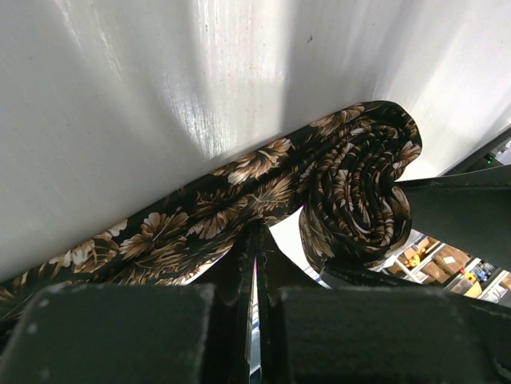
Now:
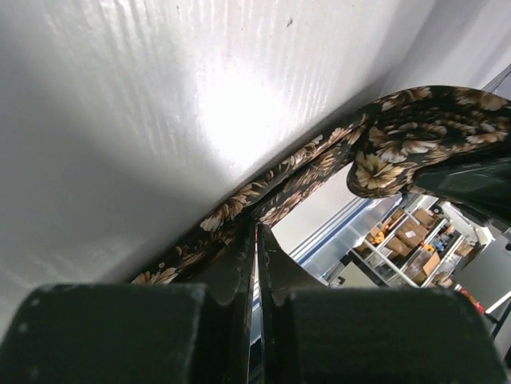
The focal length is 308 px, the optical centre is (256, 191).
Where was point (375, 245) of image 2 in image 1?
[410, 268]
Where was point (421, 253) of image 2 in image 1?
[461, 281]
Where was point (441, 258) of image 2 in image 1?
[483, 288]
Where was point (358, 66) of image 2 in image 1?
[389, 82]
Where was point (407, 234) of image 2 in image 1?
[446, 260]
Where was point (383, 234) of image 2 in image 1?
[419, 258]
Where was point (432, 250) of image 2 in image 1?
[473, 279]
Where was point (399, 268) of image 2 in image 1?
hidden
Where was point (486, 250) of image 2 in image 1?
out of view
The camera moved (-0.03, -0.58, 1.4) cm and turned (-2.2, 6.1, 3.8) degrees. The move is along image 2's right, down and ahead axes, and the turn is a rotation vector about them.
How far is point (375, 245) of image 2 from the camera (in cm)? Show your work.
In image 1: (410, 268)
Lens distortion: small
Corrected for the turn = (410, 268) rotated by (2.2, -6.1, -3.8) degrees = (374, 244)
Parallax in x = 374 − 375 = -1 px, too small to triangulate
Depth ≈ 391.3 cm
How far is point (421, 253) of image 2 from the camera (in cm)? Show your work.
In image 1: (461, 281)
Lens distortion: small
Corrected for the turn = (461, 281) rotated by (2.2, -6.1, -3.8) degrees = (420, 251)
Parallax in y = 251 − 253 = -2 px, too small to triangulate
Depth ≈ 375.8 cm
